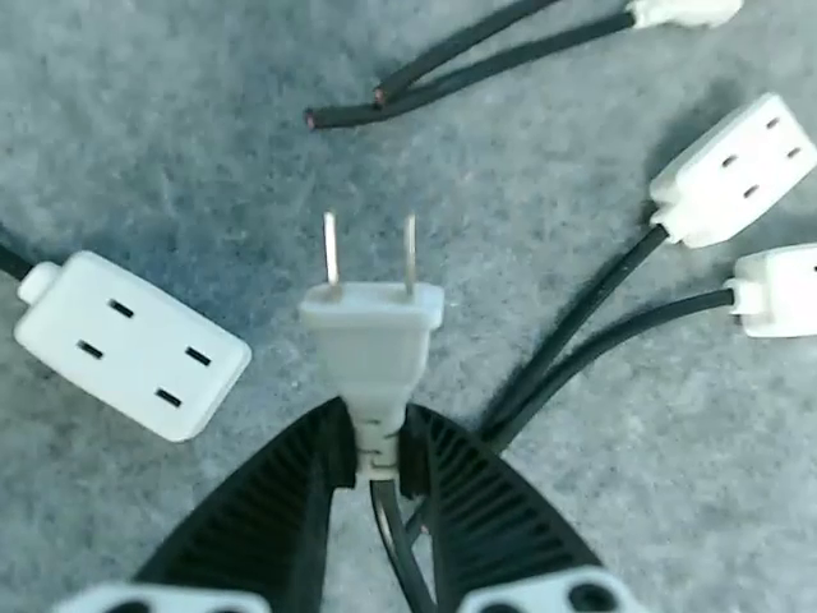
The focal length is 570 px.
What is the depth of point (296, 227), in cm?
17.5
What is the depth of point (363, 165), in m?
0.182
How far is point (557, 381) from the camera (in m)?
0.183
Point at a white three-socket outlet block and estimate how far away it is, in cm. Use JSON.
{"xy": [134, 346], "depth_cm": 14.4}
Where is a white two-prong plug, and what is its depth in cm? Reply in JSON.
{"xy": [372, 332], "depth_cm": 10.6}
